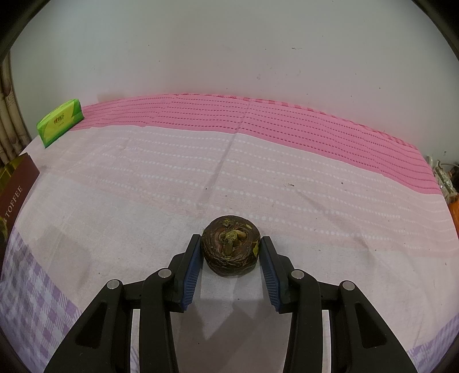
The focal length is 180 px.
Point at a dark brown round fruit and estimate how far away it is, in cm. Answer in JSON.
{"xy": [230, 241], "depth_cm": 10.6}
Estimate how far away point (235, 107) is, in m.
0.29
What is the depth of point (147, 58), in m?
0.28
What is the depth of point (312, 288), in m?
0.06
